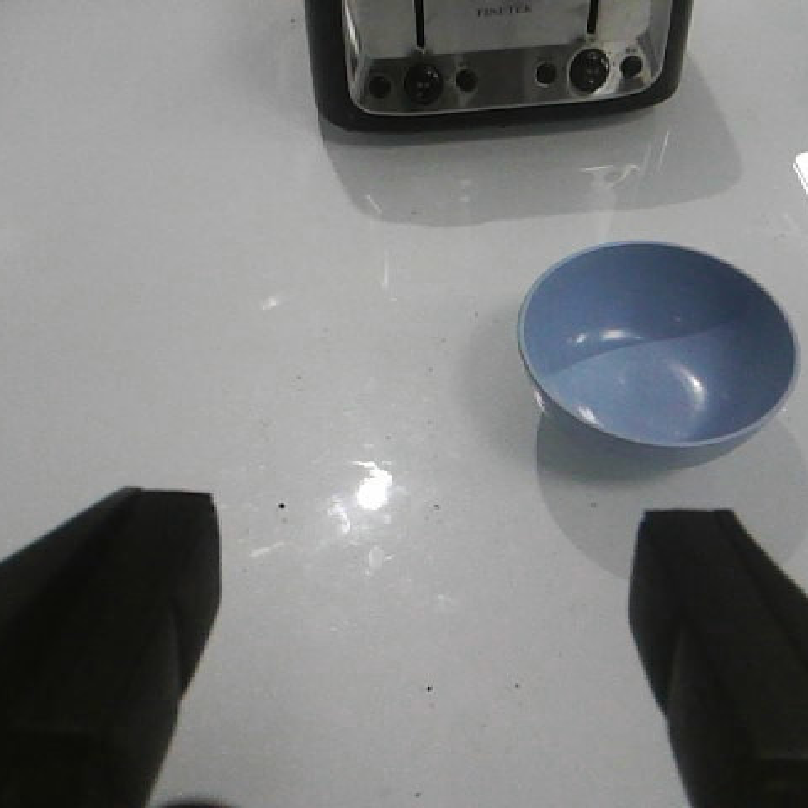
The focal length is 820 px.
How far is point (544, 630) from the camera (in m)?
0.37
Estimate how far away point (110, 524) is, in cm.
9.9
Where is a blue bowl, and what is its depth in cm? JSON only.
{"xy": [657, 349], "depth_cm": 46.0}
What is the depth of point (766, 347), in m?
0.41
